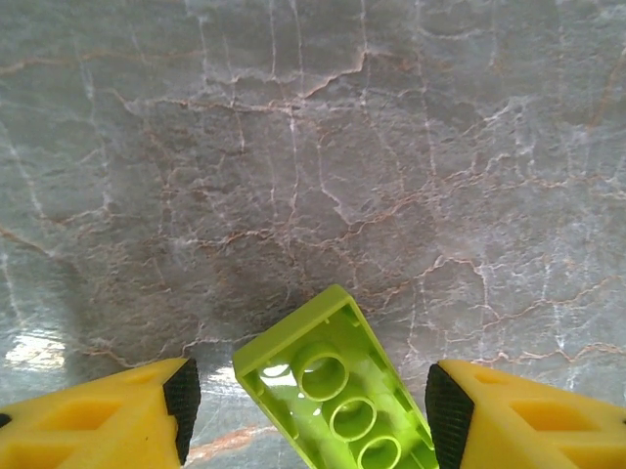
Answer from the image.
* **the lime brick at (323, 376) range from camera:** 97 millimeters.
* **lens-to-point (346, 149) distance:** 95 millimeters.
* **distance between point (380, 378) and the grey table at (313, 147):** 63 millimeters.
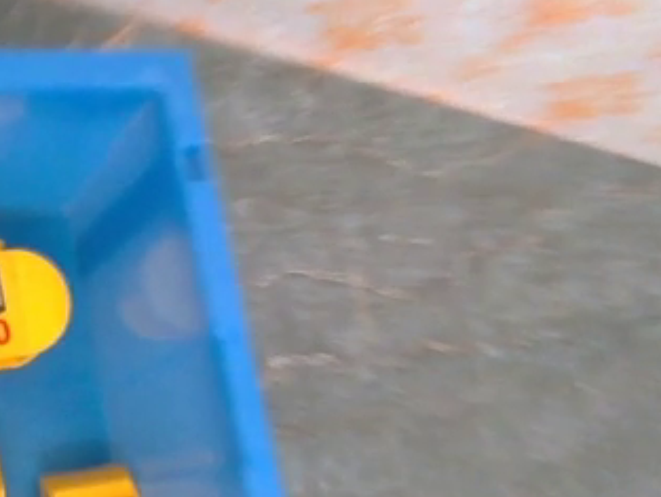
* **the blue bin at (248, 476) range from camera:** 228 millimeters.
* **lens-to-point (284, 421) distance:** 362 millimeters.
* **distance between point (83, 483) and the blue bin at (248, 476):** 93 millimeters.
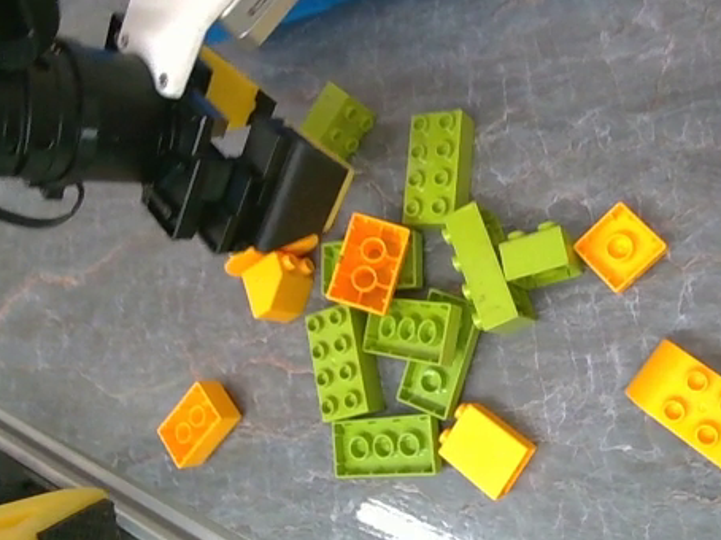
* **the long orange brick at (705, 408) range from camera:** 250 millimeters.
* **lens-to-point (348, 88) distance:** 409 millimeters.
* **distance between point (672, 72) and point (180, 180):** 242 millimeters.
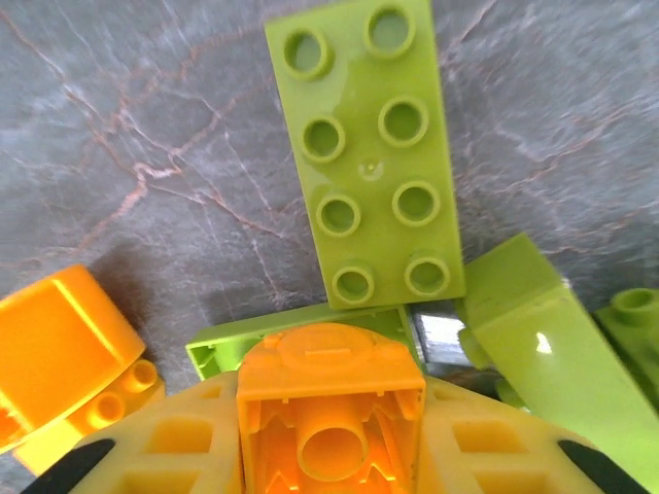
* **the lime green plate at (373, 153) range from camera:** 82 millimeters.
* **lens-to-point (522, 31) distance:** 86 millimeters.
* **distance between the lime green plate at (373, 153) and point (530, 38):** 43 millimeters.
